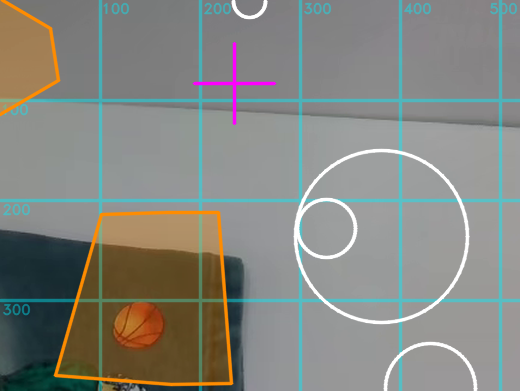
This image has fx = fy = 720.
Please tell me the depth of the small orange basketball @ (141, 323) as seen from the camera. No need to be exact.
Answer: Approximately 0.38 metres
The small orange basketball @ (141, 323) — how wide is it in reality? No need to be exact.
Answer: Approximately 0.03 metres
